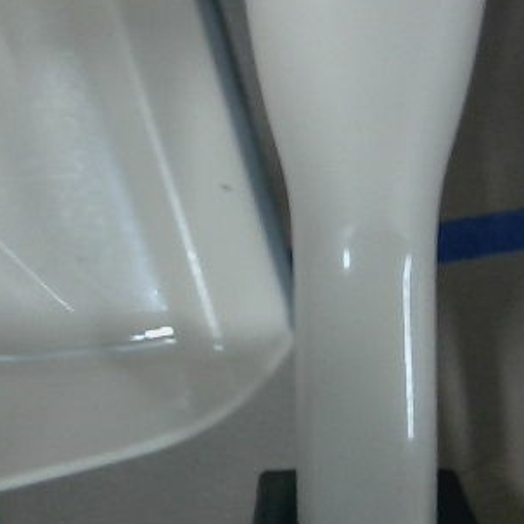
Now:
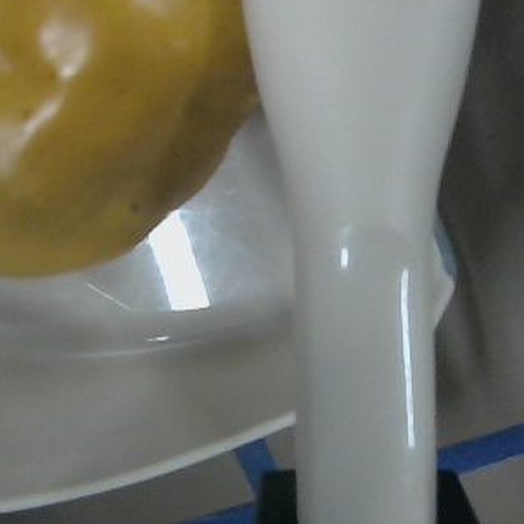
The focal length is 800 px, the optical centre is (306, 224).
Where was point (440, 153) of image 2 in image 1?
moved
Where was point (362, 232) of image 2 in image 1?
moved
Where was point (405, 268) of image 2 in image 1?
moved
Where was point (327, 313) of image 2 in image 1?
moved
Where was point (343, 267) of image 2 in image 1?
moved
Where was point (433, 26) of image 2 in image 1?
moved
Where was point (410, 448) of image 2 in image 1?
moved
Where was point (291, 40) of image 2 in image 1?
moved
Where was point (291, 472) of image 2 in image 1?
on the gripper
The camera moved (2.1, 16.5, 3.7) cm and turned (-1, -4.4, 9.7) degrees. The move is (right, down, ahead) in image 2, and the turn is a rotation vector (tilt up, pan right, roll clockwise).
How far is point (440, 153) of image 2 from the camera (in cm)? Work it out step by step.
Same point in image 1: it moved, so can't triangulate
Depth by eye ≈ 12.6 cm
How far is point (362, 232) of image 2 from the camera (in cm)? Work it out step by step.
Same point in image 1: it moved, so can't triangulate
Depth by eye ≈ 12.4 cm
